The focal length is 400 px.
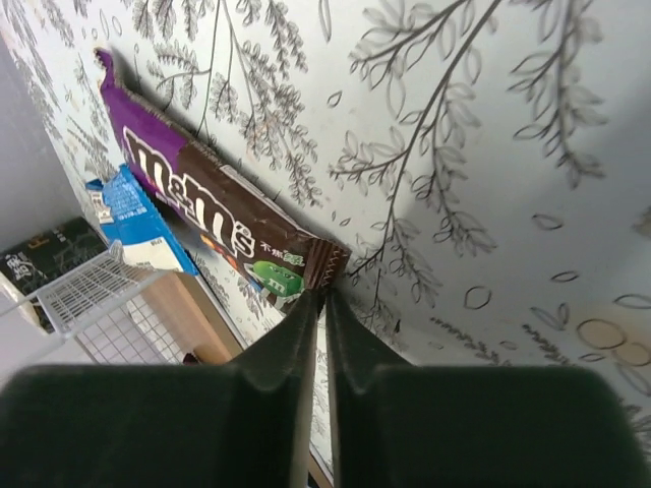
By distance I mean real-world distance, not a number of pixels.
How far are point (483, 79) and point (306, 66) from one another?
0.145 ft

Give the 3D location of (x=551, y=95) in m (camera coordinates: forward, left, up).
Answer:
(0.064, -0.036, 0.025)

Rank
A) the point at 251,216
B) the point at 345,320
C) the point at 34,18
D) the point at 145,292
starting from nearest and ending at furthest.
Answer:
the point at 345,320 → the point at 251,216 → the point at 34,18 → the point at 145,292

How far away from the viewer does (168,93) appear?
5.94 inches

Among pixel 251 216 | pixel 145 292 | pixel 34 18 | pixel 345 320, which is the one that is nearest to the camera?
pixel 345 320

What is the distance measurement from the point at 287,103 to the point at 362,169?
0.092 feet

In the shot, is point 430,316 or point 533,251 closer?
point 533,251

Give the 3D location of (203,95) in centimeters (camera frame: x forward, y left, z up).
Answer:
(13.5, 4.1, 5.2)

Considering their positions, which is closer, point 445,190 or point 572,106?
point 572,106

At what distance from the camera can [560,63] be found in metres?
0.060

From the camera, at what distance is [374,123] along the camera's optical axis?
9.2 cm

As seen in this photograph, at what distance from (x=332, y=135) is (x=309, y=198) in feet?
0.089

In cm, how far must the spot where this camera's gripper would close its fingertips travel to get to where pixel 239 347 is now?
14.5

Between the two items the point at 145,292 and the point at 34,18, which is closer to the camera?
the point at 34,18

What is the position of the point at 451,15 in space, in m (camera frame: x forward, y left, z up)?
(0.067, -0.021, 0.040)

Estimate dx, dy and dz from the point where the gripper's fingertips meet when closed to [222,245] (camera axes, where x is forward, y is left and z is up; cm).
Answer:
(1.3, 4.1, 2.0)

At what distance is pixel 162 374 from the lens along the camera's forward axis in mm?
34

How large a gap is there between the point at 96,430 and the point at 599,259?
81mm

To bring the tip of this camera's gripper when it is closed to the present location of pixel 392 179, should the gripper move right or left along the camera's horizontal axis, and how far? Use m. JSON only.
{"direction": "right", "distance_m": 0.018}

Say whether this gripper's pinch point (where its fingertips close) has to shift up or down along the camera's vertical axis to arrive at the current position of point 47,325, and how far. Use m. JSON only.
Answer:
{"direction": "down", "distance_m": 0.064}

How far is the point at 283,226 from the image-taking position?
13.6 cm

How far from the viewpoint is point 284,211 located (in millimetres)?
140

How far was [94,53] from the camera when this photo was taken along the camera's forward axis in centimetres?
17.9

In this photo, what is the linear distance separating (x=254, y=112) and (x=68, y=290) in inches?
11.27

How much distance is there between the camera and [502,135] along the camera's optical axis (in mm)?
73

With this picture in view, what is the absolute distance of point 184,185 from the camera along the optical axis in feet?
0.507
